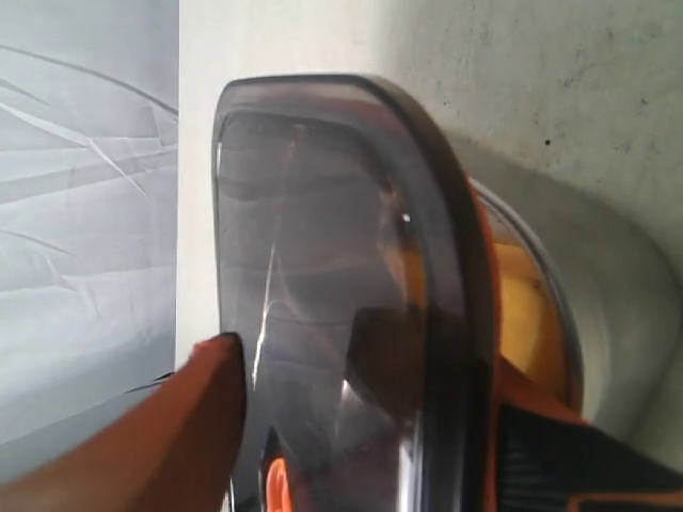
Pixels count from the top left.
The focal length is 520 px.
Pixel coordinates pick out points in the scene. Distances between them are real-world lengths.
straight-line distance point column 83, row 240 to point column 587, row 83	57 cm
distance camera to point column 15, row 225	56 cm
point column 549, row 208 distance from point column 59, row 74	52 cm
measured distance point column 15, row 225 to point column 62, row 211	5 cm
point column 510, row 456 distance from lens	8 cm
